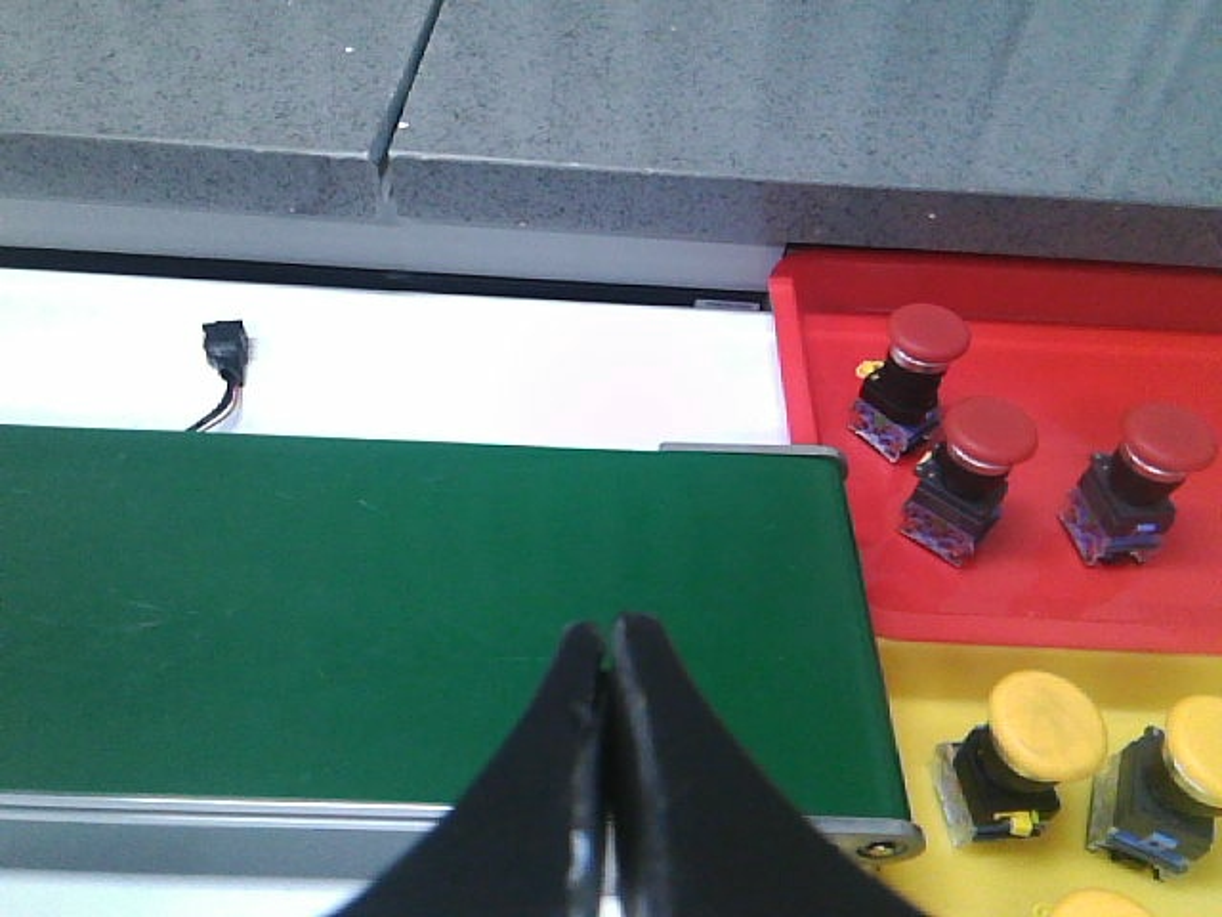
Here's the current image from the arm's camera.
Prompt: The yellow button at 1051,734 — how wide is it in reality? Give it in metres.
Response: 0.04

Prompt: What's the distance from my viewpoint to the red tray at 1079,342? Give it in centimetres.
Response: 54

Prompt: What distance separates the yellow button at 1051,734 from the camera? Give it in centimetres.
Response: 30

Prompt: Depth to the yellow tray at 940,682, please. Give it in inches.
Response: 15

